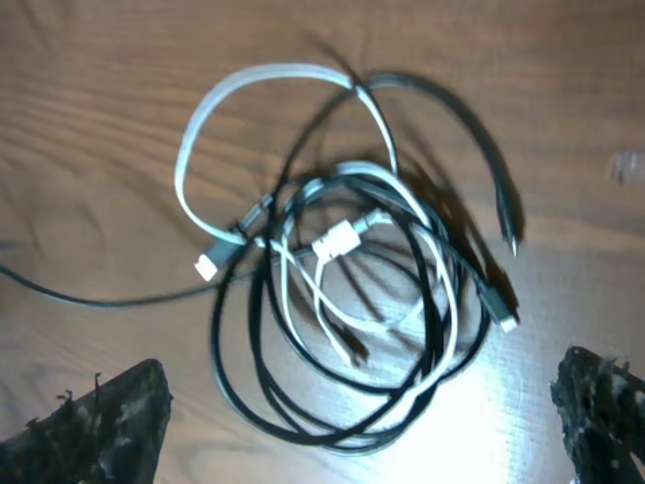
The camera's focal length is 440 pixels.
extra camera distance the spot at pixel (106, 73) compared to the spot at pixel (296, 283): 5 centimetres.
distance the spot at pixel (346, 346) to the spot at pixel (106, 73): 27 centimetres.
the spot at pixel (90, 378) camera distance: 41 centimetres.
